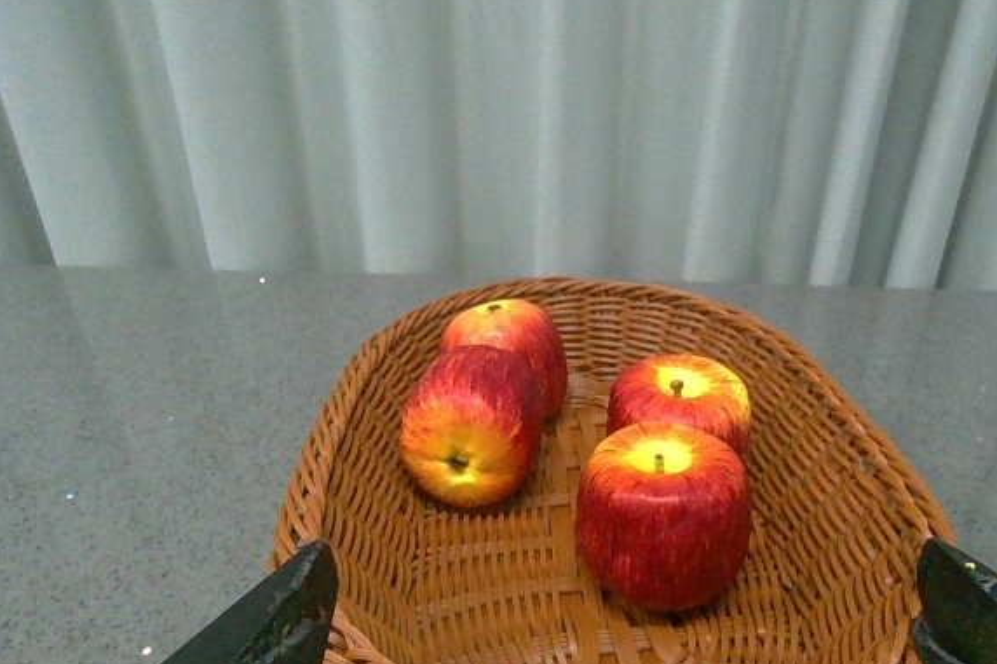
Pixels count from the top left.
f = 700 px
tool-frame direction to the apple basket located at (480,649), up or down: down
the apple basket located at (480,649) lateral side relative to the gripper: left
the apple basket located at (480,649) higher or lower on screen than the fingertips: lower
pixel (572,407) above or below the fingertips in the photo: above
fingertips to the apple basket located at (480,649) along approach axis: 10.0cm
